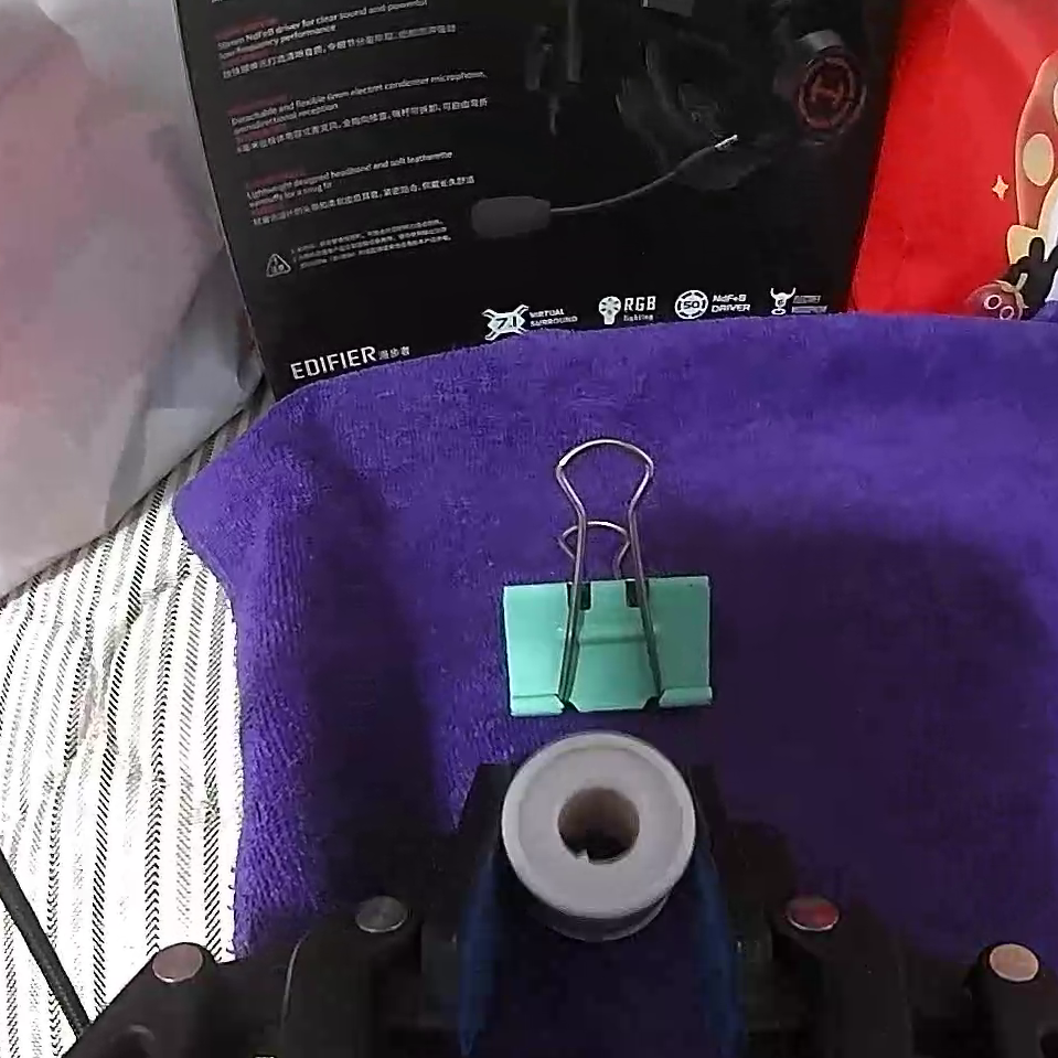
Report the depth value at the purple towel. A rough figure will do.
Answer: 14 cm
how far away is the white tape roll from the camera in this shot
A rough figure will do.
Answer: 10 cm
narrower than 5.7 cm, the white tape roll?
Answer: Yep
